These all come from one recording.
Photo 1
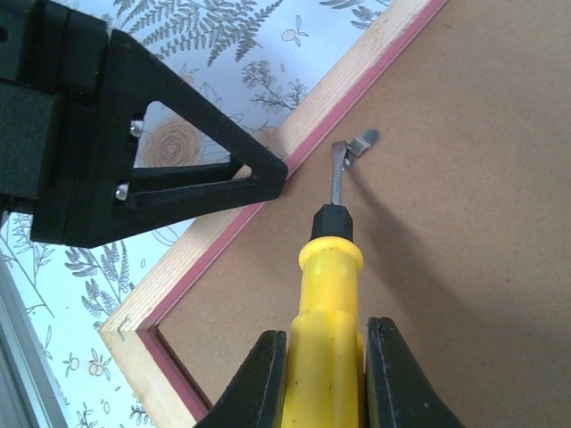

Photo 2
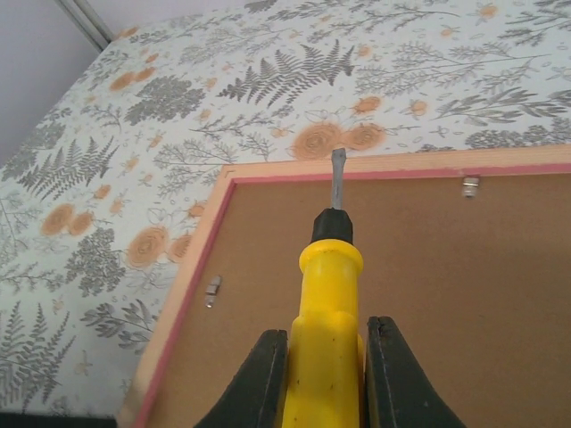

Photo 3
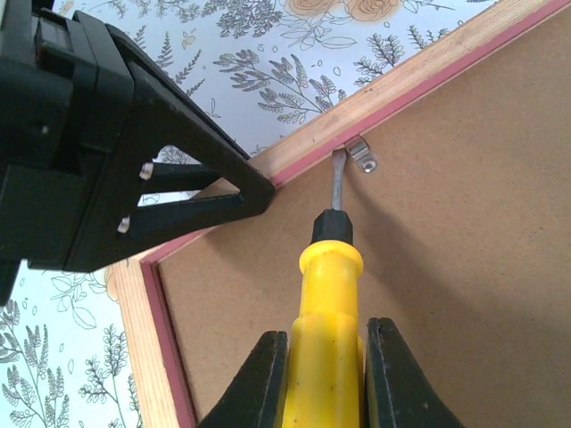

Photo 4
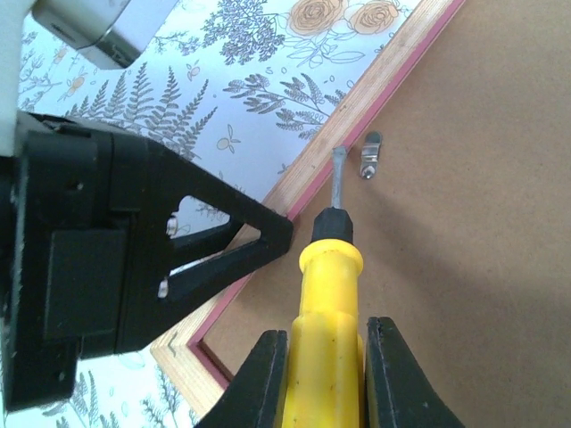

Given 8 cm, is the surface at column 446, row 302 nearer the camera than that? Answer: Nope.
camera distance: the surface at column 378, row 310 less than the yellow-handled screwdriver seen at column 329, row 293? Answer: Nope.
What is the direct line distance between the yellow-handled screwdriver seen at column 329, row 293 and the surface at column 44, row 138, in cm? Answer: Approximately 7.3 cm.
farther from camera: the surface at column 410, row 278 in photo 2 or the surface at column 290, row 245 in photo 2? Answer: The surface at column 290, row 245 in photo 2.
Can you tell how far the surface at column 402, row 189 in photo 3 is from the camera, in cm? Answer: Approximately 15.3 cm.
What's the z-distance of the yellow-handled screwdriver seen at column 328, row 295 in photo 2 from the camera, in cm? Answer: Approximately 9.7 cm.
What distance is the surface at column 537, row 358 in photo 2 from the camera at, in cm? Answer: Approximately 17.5 cm.
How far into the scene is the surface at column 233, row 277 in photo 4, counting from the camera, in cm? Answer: Approximately 15.0 cm.
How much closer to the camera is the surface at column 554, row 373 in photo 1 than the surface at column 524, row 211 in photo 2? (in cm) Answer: 10.1 cm.
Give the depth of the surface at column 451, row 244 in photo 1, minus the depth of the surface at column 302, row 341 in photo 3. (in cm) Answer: 5.8 cm.
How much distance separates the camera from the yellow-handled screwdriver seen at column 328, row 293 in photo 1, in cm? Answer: Approximately 9.7 cm.
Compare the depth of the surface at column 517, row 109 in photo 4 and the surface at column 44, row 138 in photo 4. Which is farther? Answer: The surface at column 517, row 109 in photo 4.
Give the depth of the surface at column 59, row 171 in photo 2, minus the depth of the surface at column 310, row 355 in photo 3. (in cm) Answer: 39.4 cm.
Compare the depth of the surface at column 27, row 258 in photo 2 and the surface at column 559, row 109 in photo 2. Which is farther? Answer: The surface at column 27, row 258 in photo 2.
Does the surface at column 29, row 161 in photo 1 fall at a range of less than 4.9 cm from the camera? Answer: Nope.
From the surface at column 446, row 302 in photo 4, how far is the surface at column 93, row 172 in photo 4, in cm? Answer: Approximately 12.4 cm.
